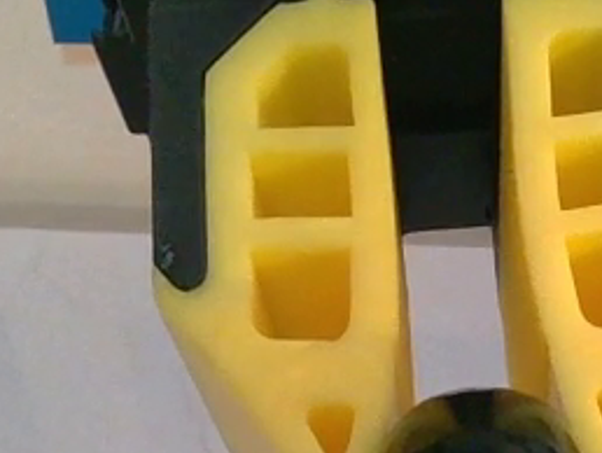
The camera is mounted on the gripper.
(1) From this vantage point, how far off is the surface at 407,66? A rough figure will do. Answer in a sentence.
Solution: That's 14 centimeters.
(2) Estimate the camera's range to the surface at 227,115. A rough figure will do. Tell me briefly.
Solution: About 10 centimeters.
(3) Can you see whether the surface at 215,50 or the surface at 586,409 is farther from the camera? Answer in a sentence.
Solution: The surface at 215,50 is the more distant one.
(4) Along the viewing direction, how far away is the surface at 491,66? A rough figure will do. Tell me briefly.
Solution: Roughly 14 centimeters from the viewpoint.
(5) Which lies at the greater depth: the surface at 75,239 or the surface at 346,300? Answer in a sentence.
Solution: That would be the surface at 75,239.
